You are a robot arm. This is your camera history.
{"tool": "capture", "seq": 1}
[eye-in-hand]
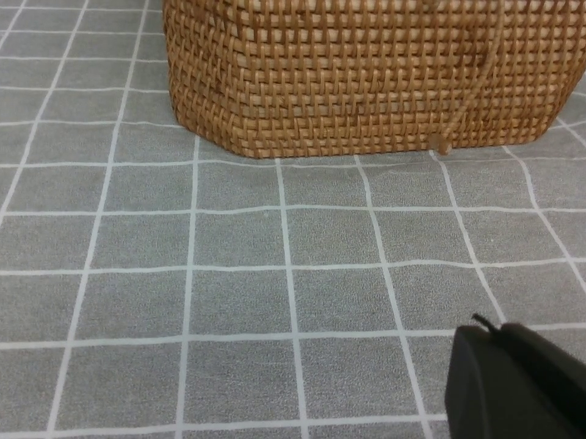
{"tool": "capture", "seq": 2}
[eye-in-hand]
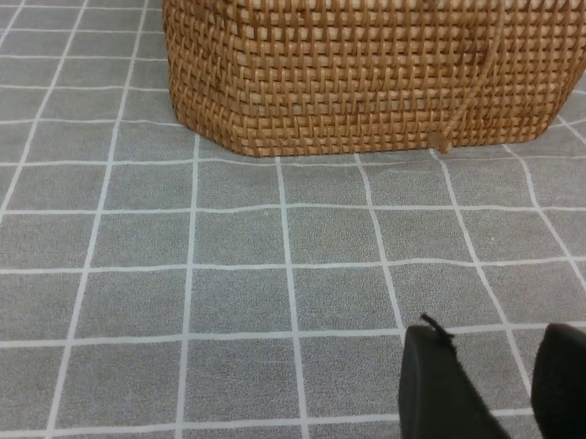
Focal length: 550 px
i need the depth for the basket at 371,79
0.305m

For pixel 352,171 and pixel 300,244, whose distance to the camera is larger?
pixel 352,171

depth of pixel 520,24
0.300m

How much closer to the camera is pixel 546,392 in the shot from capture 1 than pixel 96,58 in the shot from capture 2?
0.308m

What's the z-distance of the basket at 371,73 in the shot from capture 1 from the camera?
0.301m

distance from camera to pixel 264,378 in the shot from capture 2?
0.227m

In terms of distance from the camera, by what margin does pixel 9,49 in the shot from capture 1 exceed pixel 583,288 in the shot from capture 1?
0.128m

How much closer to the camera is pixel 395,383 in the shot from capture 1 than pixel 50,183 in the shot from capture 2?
0.070m

